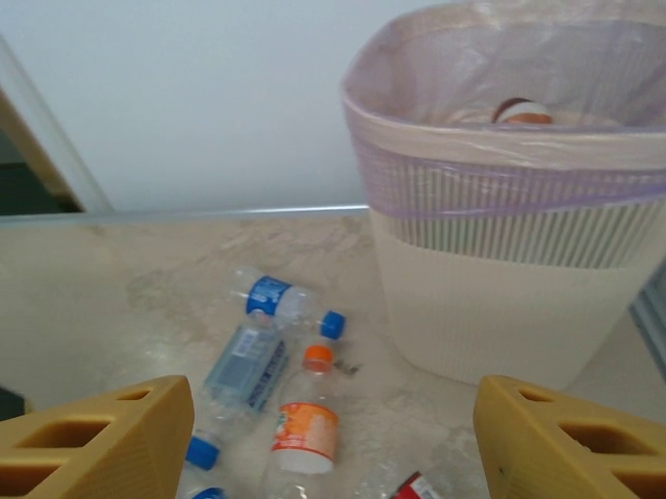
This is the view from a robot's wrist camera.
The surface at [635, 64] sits 13.7 inches from the camera.
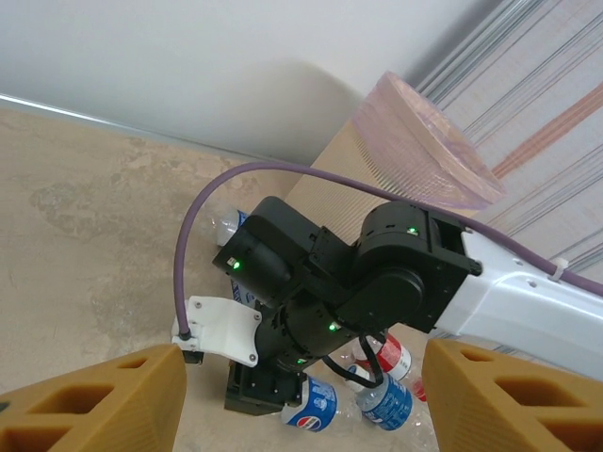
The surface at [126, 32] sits 21.3 inches from the camera.
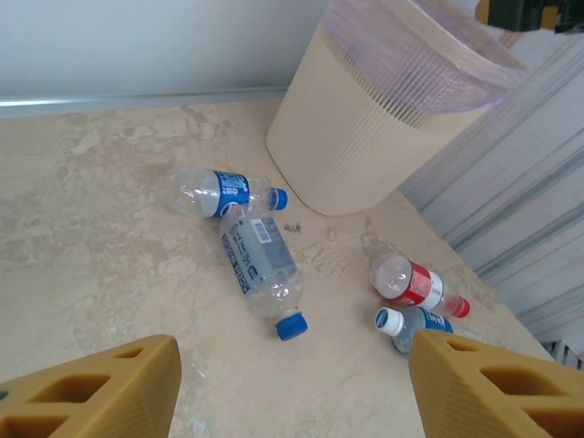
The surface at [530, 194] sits 25.9 inches from the camera.
